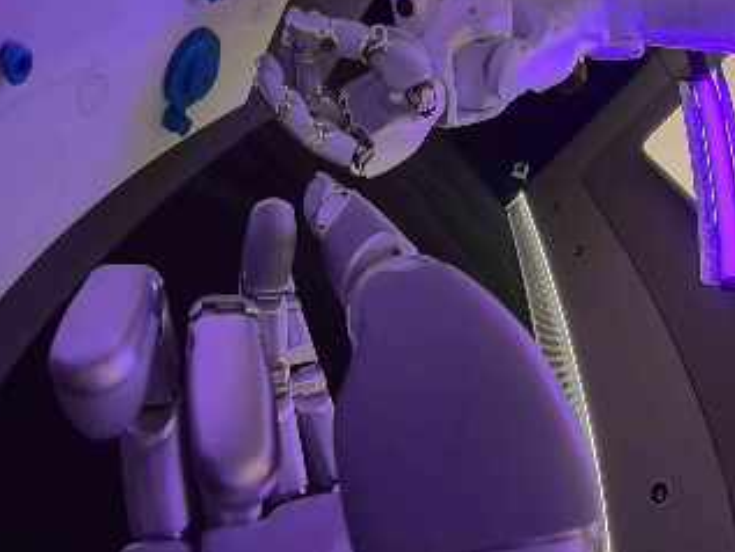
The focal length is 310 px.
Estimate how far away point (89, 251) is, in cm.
22.6
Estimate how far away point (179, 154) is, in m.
0.31
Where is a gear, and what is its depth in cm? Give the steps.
Position in the image: (188, 63)
Endpoints: (192, 31), (192, 103)
Size in the image = 103 − 31 = 72 px
Physical size ≈ 4.9 cm
Distance from the camera = focal length × physical size / size in the image = 310 × 4.9 / 72 = 21.1 cm
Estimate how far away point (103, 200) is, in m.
0.21
